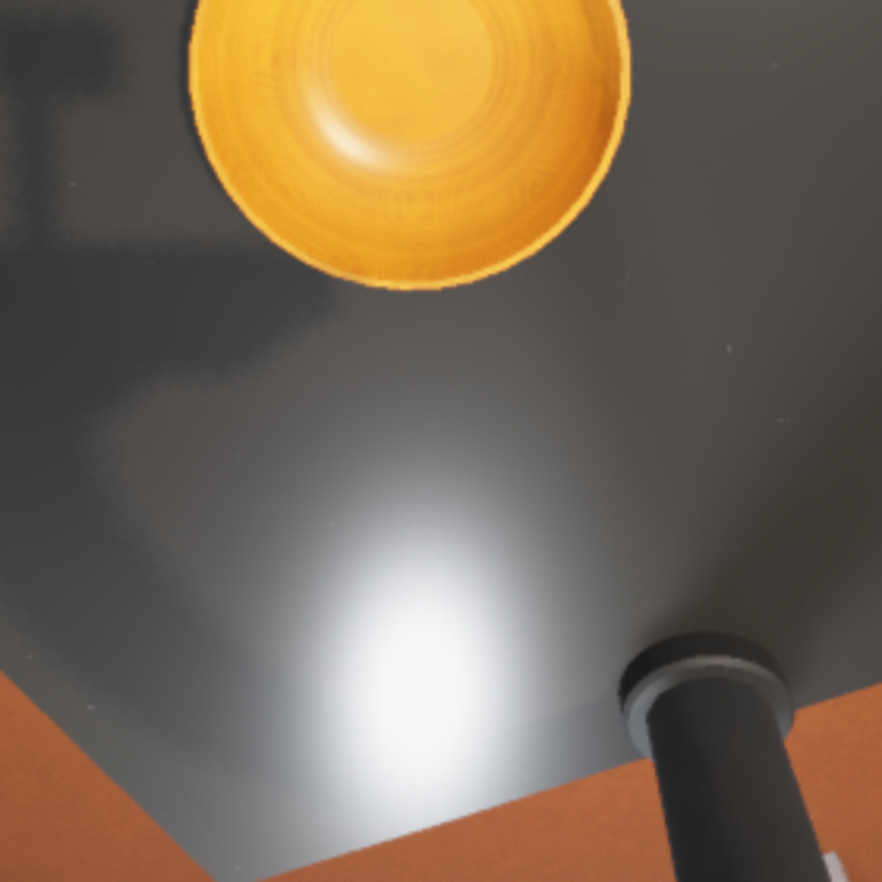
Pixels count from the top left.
**Guess how far the bowl at column 411, row 67 is from the lens. Give it in centimetres. Leave out the unit.**
38.5

**Guess how far the spot at pixel column 811, row 200 is from the lens. Give it in centimetres. Leave out the unit.**
40.0

**Guess how far the spot at pixel column 174, row 111 is from the lens. Give it in centimetres. Leave out the unit.**
40.6

**Relative to my fingertips, how far to the side is the spot at pixel column 811, row 200? Give it in centimetres. Leave out the unit. Use signs: + is left.**
-16.8

**Where does the spot at pixel column 174, row 111 sit, left or right, with respect to the gripper?**
left

